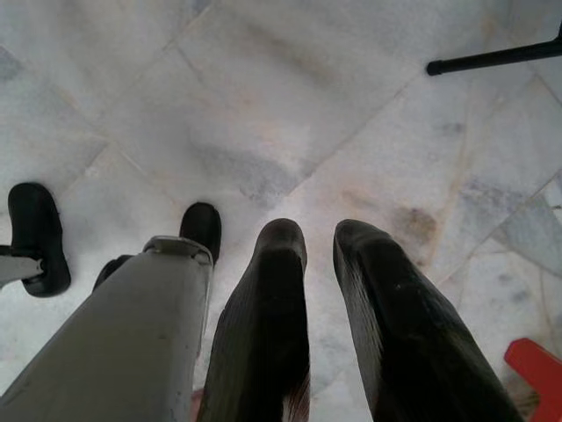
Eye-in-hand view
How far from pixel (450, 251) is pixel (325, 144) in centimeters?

32.8 cm

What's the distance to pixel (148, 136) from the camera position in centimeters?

62.4 cm

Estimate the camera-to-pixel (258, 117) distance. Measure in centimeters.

63.6 cm

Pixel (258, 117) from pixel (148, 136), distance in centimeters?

19.6 cm

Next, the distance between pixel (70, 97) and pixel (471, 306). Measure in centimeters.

85.2 cm

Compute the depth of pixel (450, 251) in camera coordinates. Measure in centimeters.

70.1 cm

